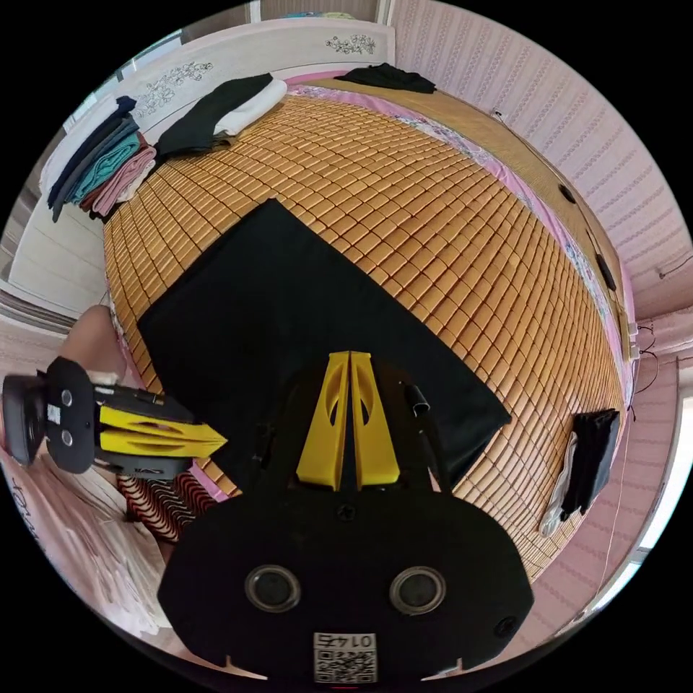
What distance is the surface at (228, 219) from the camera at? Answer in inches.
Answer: Roughly 10.1 inches.
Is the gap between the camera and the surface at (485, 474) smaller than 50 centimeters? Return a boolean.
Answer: True
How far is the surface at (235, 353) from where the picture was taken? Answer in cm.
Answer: It's 21.7 centimeters away.
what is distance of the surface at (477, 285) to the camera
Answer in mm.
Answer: It's 255 millimeters away.
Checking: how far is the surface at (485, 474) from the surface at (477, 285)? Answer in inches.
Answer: About 10.7 inches apart.
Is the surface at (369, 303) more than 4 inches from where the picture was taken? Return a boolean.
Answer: True
